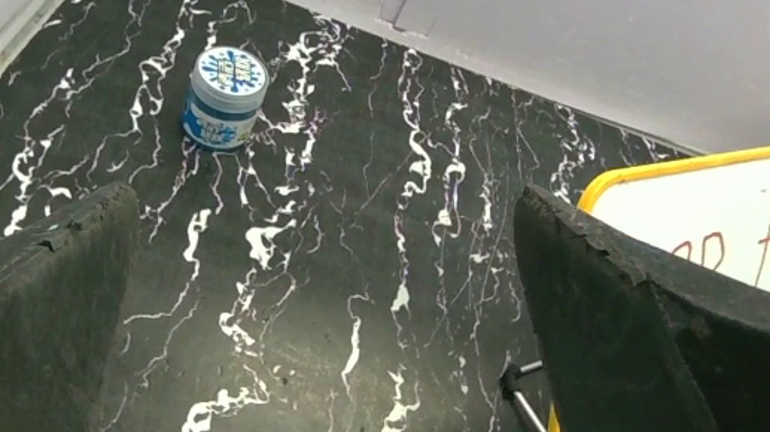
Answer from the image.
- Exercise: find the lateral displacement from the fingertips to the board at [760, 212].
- Approximately 276 millimeters right.
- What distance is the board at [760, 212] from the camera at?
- Close to 408 millimeters.
